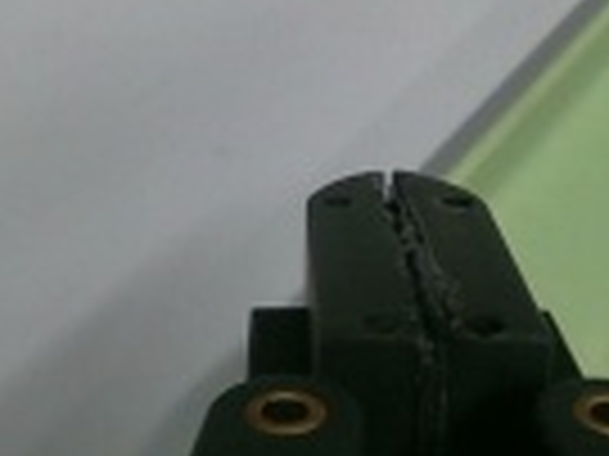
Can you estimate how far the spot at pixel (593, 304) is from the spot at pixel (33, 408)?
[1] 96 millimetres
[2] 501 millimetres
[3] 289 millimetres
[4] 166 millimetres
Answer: 1
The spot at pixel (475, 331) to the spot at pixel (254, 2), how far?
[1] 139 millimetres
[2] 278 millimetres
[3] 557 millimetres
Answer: 1
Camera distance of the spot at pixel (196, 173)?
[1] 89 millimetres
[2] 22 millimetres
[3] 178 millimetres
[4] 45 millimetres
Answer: 3
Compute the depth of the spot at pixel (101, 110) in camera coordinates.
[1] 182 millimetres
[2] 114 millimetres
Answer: 1
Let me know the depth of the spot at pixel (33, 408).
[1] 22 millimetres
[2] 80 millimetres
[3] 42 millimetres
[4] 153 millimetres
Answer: 4
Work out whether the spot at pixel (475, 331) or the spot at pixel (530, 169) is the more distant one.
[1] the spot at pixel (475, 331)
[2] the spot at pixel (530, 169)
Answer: 2
